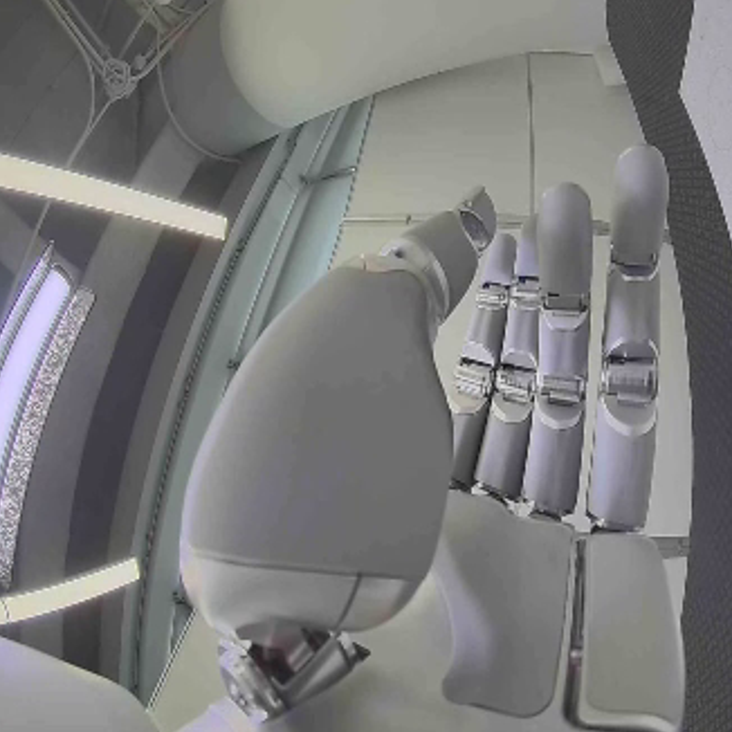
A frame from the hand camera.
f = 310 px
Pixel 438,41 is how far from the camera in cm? 97cm.
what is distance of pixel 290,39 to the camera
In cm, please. 106cm.
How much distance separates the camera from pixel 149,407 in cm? 152cm.
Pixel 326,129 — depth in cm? 221cm.
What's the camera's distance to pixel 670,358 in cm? 70cm.
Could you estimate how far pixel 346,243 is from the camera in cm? 152cm.
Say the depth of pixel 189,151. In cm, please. 158cm.
